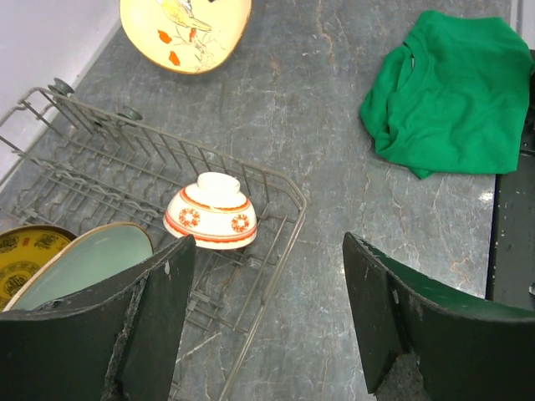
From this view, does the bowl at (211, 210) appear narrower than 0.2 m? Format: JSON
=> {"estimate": true}
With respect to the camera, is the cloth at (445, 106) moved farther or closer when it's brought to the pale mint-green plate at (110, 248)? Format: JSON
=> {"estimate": "closer"}
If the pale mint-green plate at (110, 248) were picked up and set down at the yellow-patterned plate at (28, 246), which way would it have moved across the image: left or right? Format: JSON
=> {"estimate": "left"}
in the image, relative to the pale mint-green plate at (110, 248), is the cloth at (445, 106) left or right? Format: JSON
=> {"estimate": "right"}
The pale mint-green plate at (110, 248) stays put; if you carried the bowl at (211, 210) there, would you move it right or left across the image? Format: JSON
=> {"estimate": "left"}
